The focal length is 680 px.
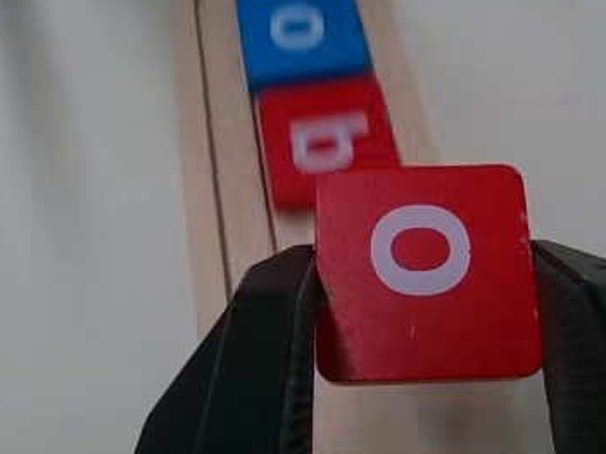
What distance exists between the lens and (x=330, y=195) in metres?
0.10

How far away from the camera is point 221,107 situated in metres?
0.18

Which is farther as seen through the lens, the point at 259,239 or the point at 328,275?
the point at 259,239

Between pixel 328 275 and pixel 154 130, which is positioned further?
pixel 154 130

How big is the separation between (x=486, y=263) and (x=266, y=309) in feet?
0.11

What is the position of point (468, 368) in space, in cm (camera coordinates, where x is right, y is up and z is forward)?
(2.2, -1.9, 8.9)

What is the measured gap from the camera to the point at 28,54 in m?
0.21

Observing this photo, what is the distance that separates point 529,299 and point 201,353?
0.04 m

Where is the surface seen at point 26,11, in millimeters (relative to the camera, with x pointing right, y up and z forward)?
(-87, 69, 219)

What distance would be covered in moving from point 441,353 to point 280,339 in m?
0.03

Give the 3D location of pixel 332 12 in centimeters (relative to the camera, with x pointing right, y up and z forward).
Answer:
(0.8, 5.7, 17.9)

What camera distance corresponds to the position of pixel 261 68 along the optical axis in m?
0.17

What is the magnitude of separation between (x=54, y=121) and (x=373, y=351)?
5.70 inches

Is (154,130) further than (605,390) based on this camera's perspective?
Yes

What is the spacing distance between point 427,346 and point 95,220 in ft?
0.40

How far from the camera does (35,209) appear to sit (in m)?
0.19

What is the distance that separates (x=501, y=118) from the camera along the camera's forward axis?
0.602 feet

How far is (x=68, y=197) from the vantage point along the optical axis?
0.19 meters

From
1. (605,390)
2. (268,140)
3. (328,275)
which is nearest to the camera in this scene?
(605,390)

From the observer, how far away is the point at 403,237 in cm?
9.5

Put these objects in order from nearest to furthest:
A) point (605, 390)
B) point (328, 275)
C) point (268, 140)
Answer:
point (605, 390), point (328, 275), point (268, 140)

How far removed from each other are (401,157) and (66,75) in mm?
105

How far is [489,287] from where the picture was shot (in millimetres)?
92
